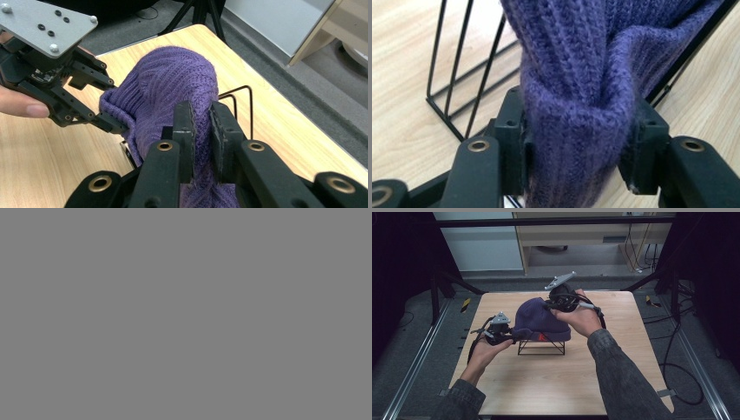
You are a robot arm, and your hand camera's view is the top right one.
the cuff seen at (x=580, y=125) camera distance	0.066 m
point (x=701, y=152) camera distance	0.066 m
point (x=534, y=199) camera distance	0.086 m
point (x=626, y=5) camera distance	0.076 m
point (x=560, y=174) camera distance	0.076 m
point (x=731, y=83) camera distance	0.284 m
